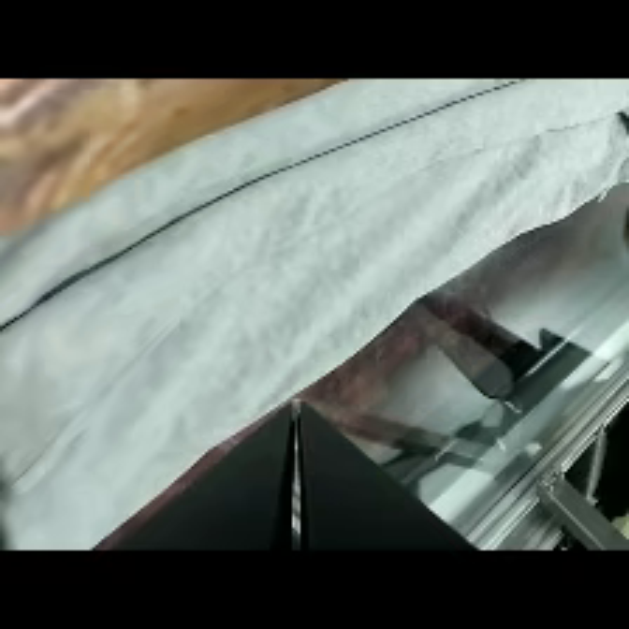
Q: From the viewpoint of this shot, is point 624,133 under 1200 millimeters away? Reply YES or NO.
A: YES
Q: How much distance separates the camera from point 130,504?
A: Point 130,504 sits about 30.5 centimeters away.
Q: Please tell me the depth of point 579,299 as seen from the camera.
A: Roughly 57.5 centimeters.
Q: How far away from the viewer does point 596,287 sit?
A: It's roughly 58.7 centimeters from the lens.
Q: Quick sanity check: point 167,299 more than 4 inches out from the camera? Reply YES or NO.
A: YES
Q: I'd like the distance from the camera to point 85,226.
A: The depth is 23.7 centimeters.
